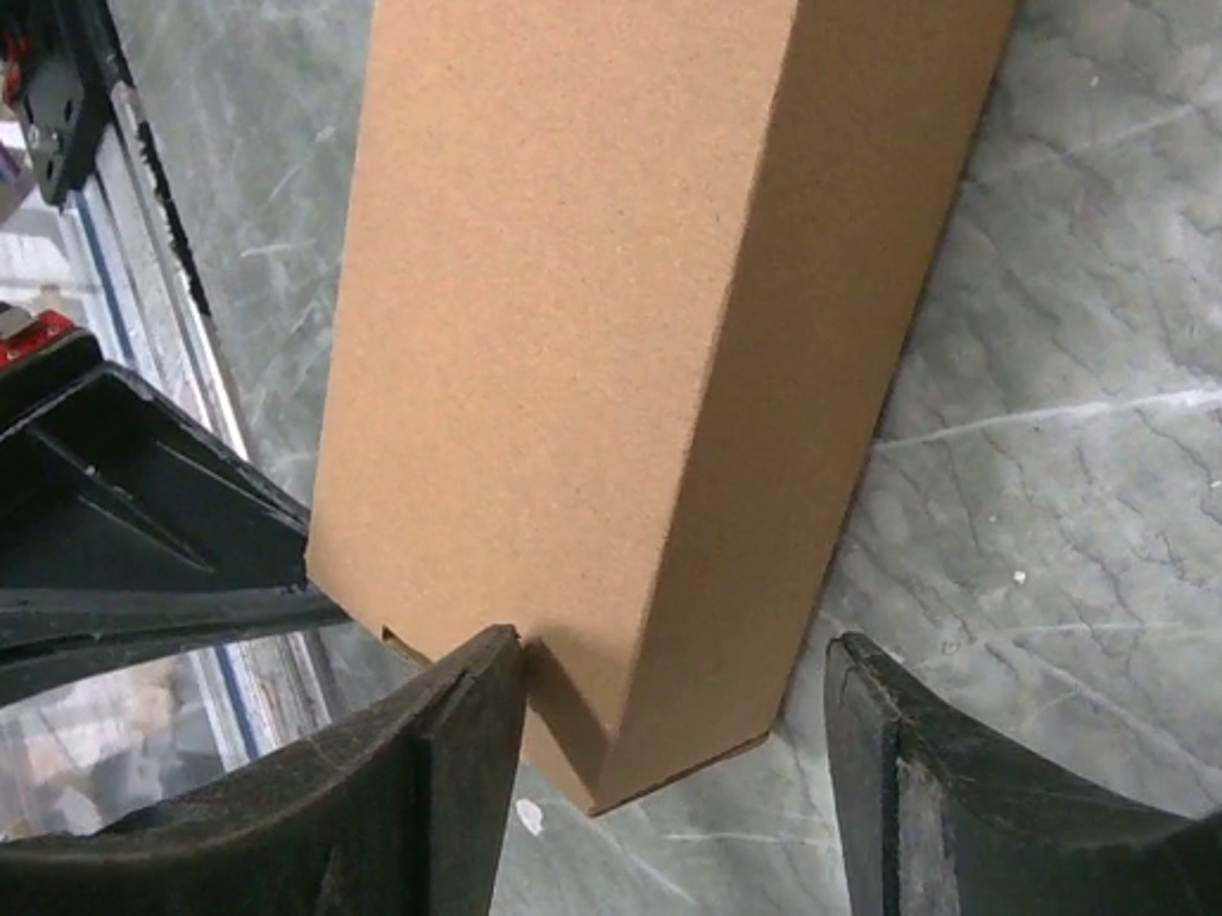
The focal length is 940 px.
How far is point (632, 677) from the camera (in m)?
0.140
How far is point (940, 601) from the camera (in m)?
0.162
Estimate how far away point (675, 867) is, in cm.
21.0
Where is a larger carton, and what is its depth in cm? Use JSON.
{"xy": [653, 195], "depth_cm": 12.6}
